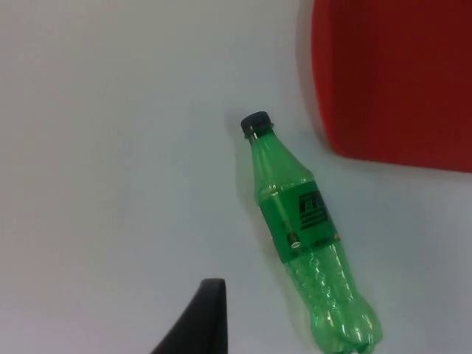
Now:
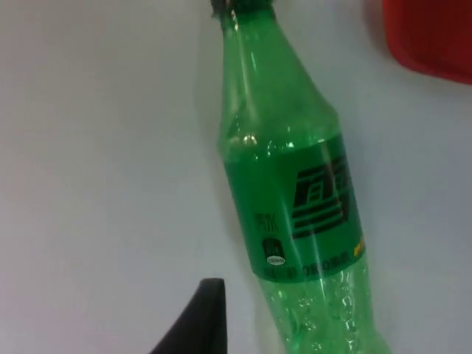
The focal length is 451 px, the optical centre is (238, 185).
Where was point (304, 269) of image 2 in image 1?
[311, 245]
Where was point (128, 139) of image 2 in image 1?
[204, 203]
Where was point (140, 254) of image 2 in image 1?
[216, 268]
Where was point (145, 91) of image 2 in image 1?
[210, 178]
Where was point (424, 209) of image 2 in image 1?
[373, 233]
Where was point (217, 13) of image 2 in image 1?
[247, 136]
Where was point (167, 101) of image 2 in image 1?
[222, 183]
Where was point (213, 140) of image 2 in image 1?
[248, 201]
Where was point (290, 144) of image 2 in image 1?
[292, 183]
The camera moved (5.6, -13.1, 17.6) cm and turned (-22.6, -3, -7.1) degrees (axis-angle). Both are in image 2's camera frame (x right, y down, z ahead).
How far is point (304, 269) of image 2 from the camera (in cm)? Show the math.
In image 1: (311, 245)
Lens distortion: small
Corrected for the turn = (311, 245) rotated by (22.6, 3, 7.1) degrees = (341, 75)
Shift in y = 75 - 269 = -194 px
Pixels from centre = 75 - 185 = -110 px
Depth = (focal length * move down - pixels from centre * move ahead) / shift = (451 * (-13.1) - (-110) * 17.6) / (-194) = (-5908.1 - (-1936)) / (-194) = -3972.1 / (-194) = 20.5 cm
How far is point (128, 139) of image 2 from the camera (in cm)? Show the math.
In image 1: (204, 203)
Lens distortion: small
Corrected for the turn = (204, 203) rotated by (22.6, 3, 7.1) degrees = (236, 15)
Shift in y = 15 - 139 = -124 px
Pixels from centre = 15 - 185 = -170 px
Depth = (focal length * move down - pixels from centre * move ahead) / shift = (451 * (-13.1) - (-170) * 17.6) / (-124) = (-5908.1 - (-2992)) / (-124) = -2916.1 / (-124) = 23.5 cm
